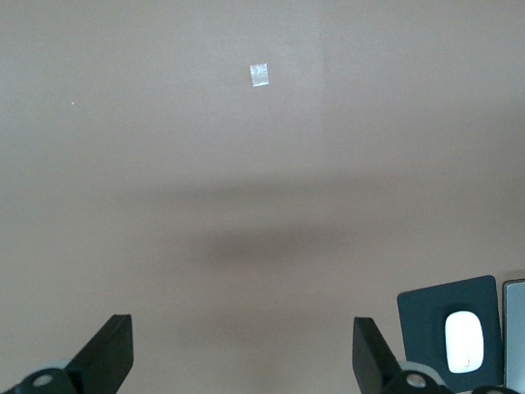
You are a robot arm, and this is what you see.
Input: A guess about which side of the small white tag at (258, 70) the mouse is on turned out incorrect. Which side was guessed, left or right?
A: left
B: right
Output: A
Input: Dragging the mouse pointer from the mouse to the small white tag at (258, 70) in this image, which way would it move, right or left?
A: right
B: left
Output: B
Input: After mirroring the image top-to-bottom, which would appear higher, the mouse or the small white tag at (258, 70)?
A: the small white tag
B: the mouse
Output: B
